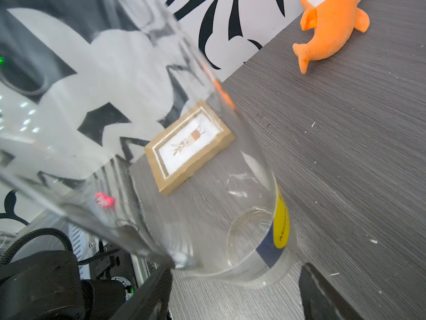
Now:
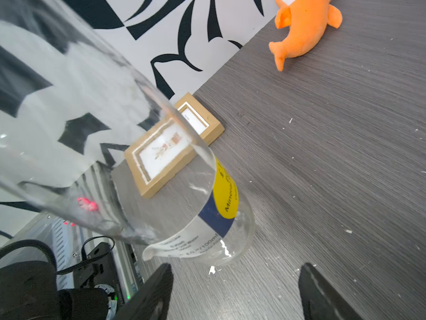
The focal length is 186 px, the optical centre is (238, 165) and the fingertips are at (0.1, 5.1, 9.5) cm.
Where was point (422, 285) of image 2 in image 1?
out of view
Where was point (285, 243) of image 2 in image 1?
[307, 249]
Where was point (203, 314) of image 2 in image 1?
[220, 314]
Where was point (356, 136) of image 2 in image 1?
[383, 144]
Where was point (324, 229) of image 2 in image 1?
[348, 237]
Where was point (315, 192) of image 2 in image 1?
[338, 199]
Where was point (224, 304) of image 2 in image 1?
[242, 306]
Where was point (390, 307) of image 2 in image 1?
out of view
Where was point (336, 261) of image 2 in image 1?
[360, 271]
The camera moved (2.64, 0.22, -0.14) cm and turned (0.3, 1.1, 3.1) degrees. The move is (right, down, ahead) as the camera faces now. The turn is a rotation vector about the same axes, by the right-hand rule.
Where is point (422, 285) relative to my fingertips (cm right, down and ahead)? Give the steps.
In image 1: out of view, so can't triangulate
Depth ~ 17.5 cm
Right of the camera ~ 17.4 cm
Down from the camera ~ 10.5 cm
From the fingertips = (right, down, depth) - fingertips = (17.4, 10.5, 17.5) - (0.1, 5.1, 9.5) = (17.3, 5.4, 8.0) cm
Between the fingers? no
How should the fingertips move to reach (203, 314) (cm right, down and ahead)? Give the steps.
In image 1: (220, 314)
Lens distortion: small
With the camera's turn undone = (220, 314) rotated by (-0.3, -1.1, -3.1) degrees = (224, 317)
Parallax in x = 224 - 203 = 21 px
Pixels from centre = 224 - 238 = -14 px
Depth = (focal length * move right - pixels from centre * move ahead) / parallax = (186 * 2.64 - (-14) * (-0.14)) / 21 = (491.04 - 1.96) / 21 = 489.08 / 21 = 23.3 cm
Right of the camera ~ -4.5 cm
Down from the camera ~ 17.5 cm
From the fingertips = (right, down, depth) - fingertips = (-4.5, 17.5, 23.3) - (0.1, 5.1, 9.5) = (-4.6, 12.4, 13.8) cm
Between the fingers? no
